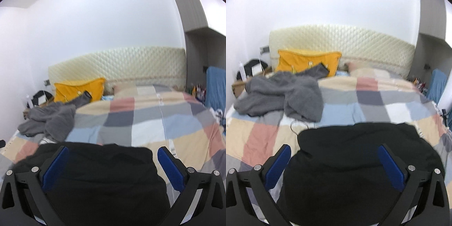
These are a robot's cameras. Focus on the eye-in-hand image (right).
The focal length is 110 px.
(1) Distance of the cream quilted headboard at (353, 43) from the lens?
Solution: Roughly 94.7 centimetres.
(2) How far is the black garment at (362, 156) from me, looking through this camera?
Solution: I'd say 22.0 centimetres.
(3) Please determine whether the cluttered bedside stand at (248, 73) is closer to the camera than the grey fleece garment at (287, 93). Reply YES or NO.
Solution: NO
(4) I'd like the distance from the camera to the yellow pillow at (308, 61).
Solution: That's 89.9 centimetres.
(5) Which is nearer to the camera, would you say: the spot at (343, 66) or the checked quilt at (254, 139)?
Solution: The checked quilt at (254, 139) is the nearer one.
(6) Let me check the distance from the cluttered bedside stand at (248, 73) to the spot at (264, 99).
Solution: Roughly 80.1 centimetres in a straight line.
